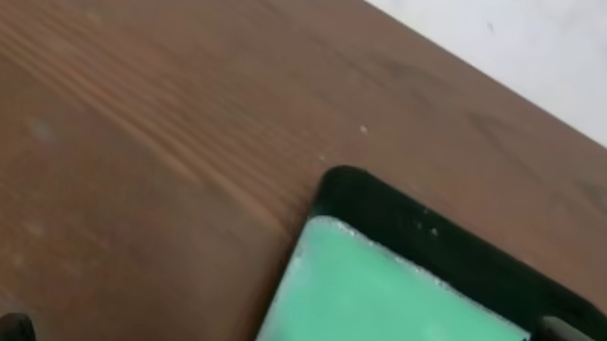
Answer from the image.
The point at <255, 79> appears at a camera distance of 43 centimeters.
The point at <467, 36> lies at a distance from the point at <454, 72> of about 4 centimeters.
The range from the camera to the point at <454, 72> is 58 centimeters.
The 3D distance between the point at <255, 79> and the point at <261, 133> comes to 6 centimeters.
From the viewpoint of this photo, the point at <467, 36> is 60 centimeters away.
